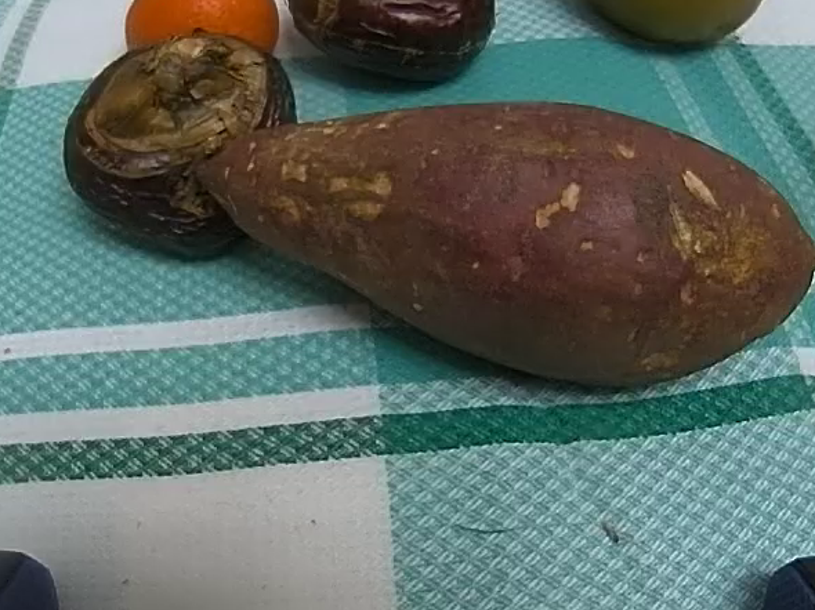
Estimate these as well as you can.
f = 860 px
I want to know how far the dark brown oval fruit at (409, 10) is from the sweet potato at (593, 247). Measure in meters. Just the number. -> 0.078
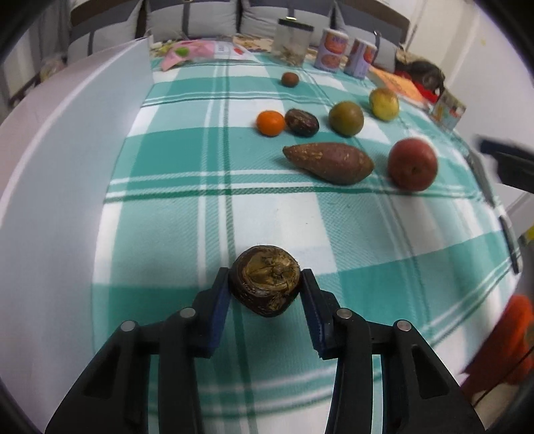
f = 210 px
I want to know how far the sweet potato at (340, 163) is from the red apple at (412, 162). Measure in meters. Just the number. -> 0.098
